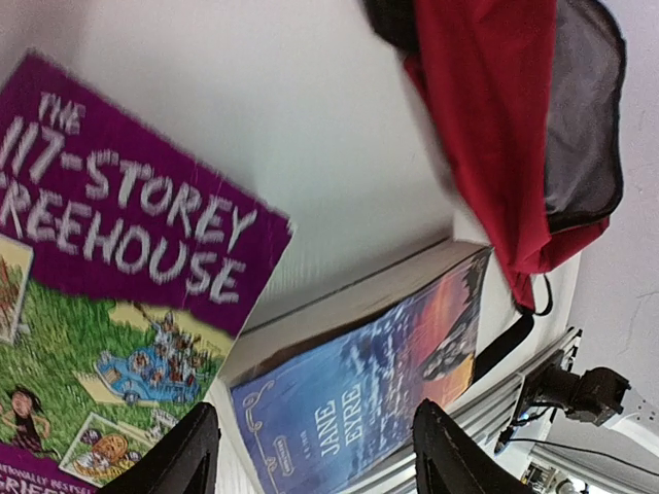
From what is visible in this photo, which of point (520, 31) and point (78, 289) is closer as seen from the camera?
point (78, 289)

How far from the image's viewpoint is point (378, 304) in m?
0.186

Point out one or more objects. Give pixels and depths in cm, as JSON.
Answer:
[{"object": "blue Jane Eyre book", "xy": [360, 401], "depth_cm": 19.1}]

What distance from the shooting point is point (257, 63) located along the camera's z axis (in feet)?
0.496

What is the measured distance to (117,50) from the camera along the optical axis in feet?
0.375

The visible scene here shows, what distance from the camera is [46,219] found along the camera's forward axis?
9.2 centimetres

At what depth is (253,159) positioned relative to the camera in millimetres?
159

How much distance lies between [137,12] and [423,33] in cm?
15.8

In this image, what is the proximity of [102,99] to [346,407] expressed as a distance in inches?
7.45

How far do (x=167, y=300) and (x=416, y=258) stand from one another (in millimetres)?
163

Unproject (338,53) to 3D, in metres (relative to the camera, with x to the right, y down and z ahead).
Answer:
(0.010, -0.103, 0.175)

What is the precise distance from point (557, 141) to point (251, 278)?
0.317 m

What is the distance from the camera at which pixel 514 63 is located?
0.544 feet

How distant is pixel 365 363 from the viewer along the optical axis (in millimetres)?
184

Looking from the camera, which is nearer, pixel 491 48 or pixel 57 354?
pixel 57 354

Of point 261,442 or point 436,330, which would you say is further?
point 436,330

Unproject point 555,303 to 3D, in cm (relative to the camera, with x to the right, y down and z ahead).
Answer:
(39.5, 10.5, 49.4)

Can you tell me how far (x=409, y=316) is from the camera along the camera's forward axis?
197mm
